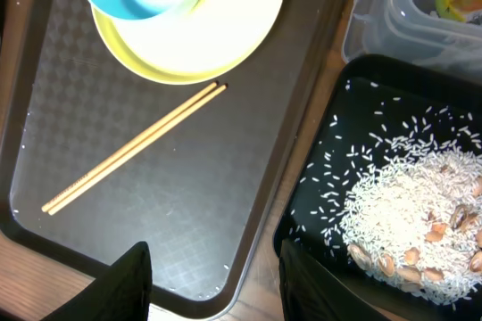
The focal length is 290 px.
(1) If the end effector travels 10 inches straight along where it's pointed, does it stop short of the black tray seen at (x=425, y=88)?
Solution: Nope
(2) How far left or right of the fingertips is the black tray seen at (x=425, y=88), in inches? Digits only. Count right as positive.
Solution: 6.9
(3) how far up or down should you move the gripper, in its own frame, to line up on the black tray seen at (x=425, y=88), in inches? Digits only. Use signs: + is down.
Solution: -1.0
